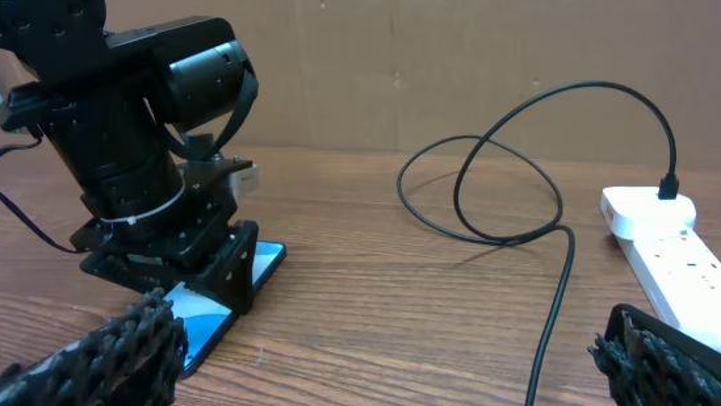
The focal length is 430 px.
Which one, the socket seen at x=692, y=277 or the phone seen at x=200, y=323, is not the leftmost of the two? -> the socket
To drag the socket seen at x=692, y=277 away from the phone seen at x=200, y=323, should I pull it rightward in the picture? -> yes
